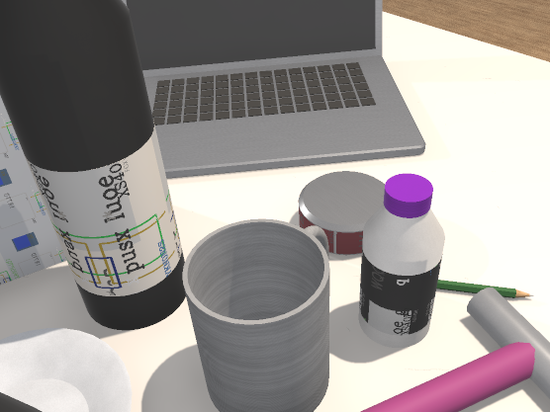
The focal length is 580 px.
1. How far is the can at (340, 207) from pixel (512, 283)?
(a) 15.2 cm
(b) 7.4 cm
a
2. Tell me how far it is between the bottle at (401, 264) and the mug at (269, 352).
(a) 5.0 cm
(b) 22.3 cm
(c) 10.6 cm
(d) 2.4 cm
c
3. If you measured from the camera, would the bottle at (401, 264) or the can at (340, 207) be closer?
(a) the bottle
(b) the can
a
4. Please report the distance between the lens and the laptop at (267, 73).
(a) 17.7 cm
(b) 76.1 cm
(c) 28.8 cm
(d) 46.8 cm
b
